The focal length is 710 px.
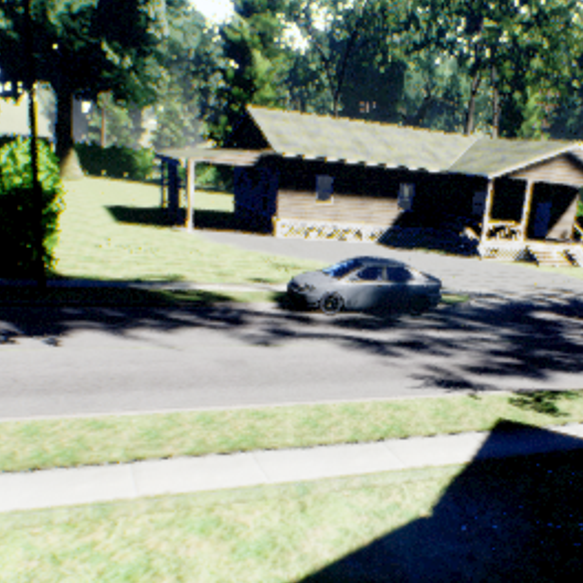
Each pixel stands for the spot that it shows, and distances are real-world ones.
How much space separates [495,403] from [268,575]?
7.72 metres

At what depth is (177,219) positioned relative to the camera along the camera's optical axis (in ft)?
140

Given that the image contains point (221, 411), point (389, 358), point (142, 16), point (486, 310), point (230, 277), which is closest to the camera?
point (221, 411)

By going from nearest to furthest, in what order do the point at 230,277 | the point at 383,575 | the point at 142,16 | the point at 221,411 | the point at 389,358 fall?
the point at 383,575 < the point at 221,411 < the point at 389,358 < the point at 230,277 < the point at 142,16

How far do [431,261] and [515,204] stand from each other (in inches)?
447

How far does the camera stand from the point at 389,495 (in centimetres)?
1003

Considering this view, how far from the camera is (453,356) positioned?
18008 mm

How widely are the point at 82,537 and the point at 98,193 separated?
52.1 meters

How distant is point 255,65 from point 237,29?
3.13m

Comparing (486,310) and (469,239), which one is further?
(469,239)

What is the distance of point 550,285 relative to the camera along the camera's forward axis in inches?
1235

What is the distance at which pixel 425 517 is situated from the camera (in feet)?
30.8

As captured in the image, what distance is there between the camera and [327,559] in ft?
27.2

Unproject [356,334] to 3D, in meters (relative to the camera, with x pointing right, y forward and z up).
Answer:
(1.86, 19.69, -1.23)

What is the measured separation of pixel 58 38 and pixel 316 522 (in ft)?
211

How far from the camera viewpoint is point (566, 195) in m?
45.2

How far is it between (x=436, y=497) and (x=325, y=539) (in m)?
2.11

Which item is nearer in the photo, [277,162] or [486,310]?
[486,310]

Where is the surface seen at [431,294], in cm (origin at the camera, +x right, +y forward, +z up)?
(461, 2282, -12)

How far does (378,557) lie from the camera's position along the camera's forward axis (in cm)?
836

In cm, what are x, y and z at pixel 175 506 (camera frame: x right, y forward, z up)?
(-151, 949, -288)

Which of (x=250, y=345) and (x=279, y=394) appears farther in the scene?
(x=250, y=345)

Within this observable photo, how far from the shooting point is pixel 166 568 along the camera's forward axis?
809cm
